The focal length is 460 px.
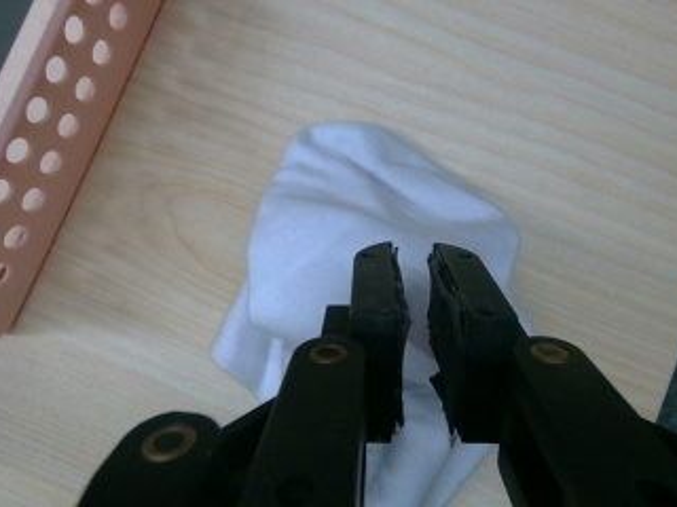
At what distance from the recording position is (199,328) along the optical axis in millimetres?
190

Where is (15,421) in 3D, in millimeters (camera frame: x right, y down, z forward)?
(-129, 68, 194)

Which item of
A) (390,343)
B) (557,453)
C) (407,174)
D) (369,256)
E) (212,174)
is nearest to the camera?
(557,453)

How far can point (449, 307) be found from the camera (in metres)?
0.084

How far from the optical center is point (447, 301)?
0.281ft

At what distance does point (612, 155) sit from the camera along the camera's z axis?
0.593 feet

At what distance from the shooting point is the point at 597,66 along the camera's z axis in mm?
183

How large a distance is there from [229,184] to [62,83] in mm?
65

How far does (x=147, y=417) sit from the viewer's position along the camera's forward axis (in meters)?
0.189

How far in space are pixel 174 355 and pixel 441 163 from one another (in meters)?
0.133

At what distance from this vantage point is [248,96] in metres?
0.193

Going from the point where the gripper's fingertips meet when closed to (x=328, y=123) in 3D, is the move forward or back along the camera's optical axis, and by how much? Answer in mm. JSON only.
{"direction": "forward", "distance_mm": 75}

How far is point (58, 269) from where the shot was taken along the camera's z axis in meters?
0.196

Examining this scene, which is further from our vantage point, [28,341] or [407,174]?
[28,341]

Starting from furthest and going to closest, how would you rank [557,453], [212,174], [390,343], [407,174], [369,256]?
[212,174], [407,174], [369,256], [390,343], [557,453]

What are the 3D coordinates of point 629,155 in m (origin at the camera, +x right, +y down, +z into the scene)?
(0.120, -0.041, 0.180)

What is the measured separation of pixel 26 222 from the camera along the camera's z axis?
17.5 centimetres

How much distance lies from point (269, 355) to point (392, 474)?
61 millimetres

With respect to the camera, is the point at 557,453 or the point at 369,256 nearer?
the point at 557,453

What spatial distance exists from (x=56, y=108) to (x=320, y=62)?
9.9 centimetres

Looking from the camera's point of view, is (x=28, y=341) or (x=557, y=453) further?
(x=28, y=341)

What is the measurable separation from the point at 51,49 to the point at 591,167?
7.84 inches

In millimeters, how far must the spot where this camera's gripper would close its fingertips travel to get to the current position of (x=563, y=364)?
49

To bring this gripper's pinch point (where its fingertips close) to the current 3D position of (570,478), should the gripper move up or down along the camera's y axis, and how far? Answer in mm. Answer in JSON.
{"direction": "down", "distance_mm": 18}

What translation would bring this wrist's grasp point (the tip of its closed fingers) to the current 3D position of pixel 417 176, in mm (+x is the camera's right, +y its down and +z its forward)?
(13, -36, 61)

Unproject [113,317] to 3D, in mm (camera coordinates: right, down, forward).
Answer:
(-91, 26, 193)

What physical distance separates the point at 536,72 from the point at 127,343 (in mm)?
201
